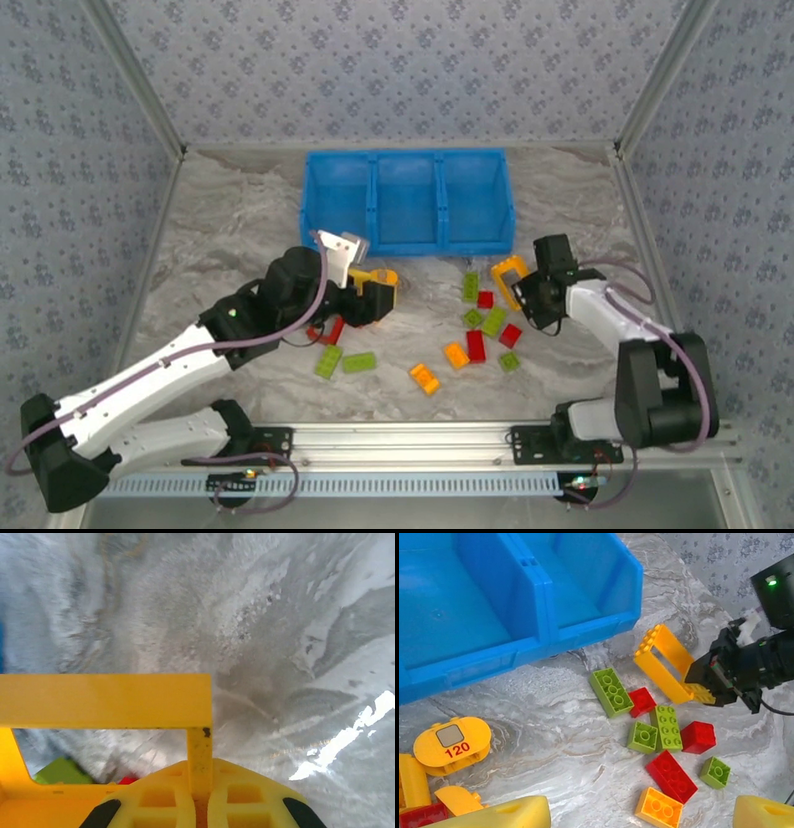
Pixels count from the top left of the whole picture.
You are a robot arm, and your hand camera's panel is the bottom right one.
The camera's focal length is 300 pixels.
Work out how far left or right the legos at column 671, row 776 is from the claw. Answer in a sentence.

The off-center distance of the legos at column 671, row 776 from the gripper centerline is 3.8 cm right.

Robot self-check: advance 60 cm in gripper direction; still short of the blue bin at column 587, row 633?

no

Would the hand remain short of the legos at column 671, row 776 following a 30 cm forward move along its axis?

no

